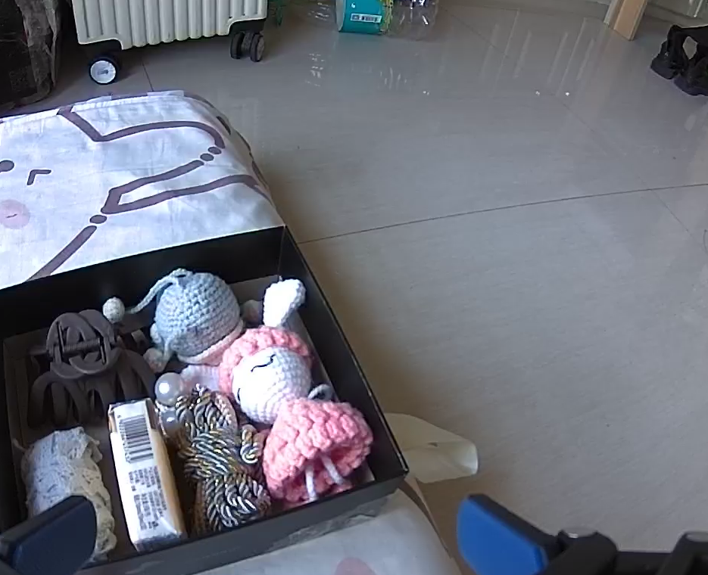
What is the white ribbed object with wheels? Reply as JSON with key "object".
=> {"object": "suitcase"}
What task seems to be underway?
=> Sorting or packing small items in a box
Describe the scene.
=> An open black box holding crochet dolls, a dark claw clip, cord, lace and a small carton sits on a white patterned fabric surface. Beyond it is a shiny tiled floor with a white ribbed suitcase on wheels at the back and dark footwear at the right. Two blue-and-black gripper fingers show at the bottom edge.
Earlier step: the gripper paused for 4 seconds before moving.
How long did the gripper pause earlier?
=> The gripper paused for 4 seconds.
How far back from the lens is the pink crochet doll seen at (293, 411)? [mm] Just the number.
=> 293
